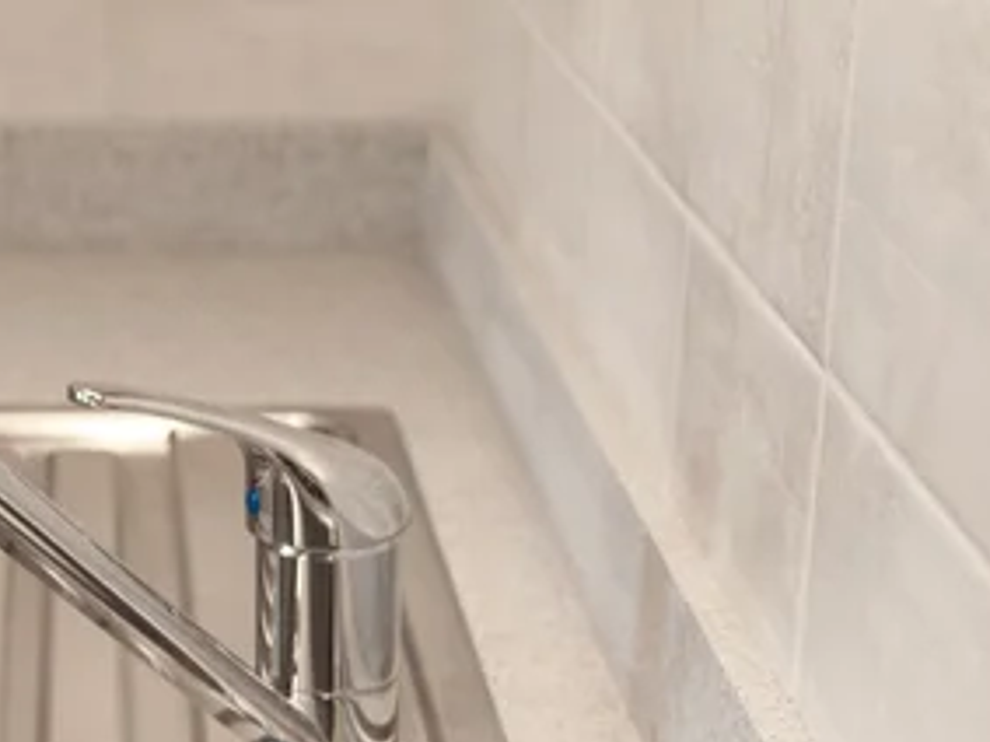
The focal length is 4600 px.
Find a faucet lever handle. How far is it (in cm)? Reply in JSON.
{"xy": [288, 467], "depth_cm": 136.7}
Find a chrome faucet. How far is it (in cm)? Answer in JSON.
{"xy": [288, 523], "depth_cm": 138.3}
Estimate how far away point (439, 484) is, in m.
1.697
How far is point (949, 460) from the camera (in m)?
1.166
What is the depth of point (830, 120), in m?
1.268
